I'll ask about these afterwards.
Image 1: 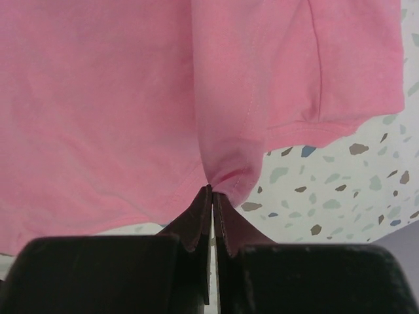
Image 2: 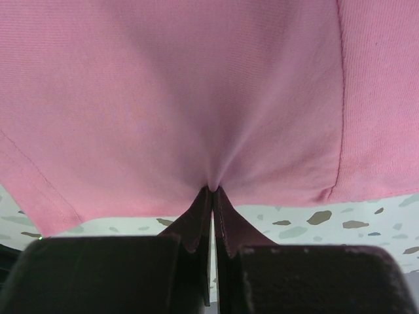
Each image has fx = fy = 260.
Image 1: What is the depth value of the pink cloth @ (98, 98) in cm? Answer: 17.8 centimetres.
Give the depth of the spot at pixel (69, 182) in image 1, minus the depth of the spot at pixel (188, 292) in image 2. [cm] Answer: 15.7 centimetres.
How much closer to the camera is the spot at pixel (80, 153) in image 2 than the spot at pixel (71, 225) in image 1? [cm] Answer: 11.1 centimetres.
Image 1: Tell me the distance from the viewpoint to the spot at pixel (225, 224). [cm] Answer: 8.9 centimetres.
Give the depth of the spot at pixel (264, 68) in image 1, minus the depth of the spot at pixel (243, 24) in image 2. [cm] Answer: 10.4 centimetres.
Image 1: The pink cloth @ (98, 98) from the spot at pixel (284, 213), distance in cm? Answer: 21.4 centimetres.
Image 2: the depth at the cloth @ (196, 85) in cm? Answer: 9.8 centimetres.
